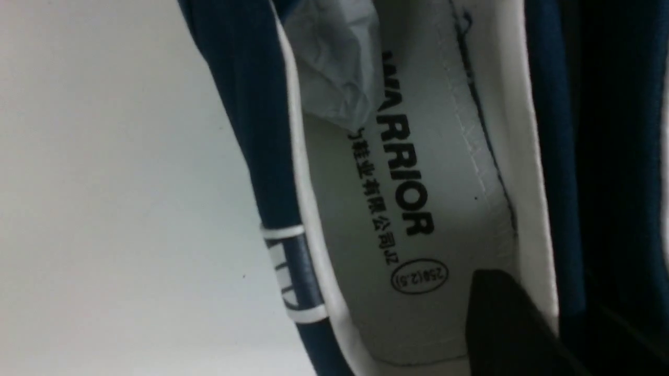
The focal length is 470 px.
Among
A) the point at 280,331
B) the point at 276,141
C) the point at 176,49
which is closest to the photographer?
the point at 276,141

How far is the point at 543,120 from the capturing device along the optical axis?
9.0cm

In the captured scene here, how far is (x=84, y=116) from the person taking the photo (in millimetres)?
156

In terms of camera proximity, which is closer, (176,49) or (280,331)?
(176,49)

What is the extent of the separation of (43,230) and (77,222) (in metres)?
0.013

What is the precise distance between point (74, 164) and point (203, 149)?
1.78 inches

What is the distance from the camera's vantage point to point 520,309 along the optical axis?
0.098m

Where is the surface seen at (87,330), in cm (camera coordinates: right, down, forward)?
(-9.3, 5.1, 17.7)

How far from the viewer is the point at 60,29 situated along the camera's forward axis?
14.9cm

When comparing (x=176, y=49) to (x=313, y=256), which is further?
(x=176, y=49)

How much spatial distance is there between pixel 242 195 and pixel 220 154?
1.5cm

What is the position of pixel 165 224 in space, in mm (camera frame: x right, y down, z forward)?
(-59, 11, 164)

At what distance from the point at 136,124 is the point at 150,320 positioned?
72 mm

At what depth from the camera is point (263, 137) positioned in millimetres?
88

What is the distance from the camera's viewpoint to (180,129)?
0.507 feet

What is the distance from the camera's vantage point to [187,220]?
6.41 inches

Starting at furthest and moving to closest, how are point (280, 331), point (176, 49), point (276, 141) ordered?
point (280, 331) → point (176, 49) → point (276, 141)

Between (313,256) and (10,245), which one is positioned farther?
(10,245)

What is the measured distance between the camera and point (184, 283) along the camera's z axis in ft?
0.555

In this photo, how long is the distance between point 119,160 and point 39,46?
0.140ft

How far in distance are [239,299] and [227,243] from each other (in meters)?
0.022

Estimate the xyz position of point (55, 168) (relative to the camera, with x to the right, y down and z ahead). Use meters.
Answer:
(-0.095, -0.009, 0.161)

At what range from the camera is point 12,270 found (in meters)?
0.172
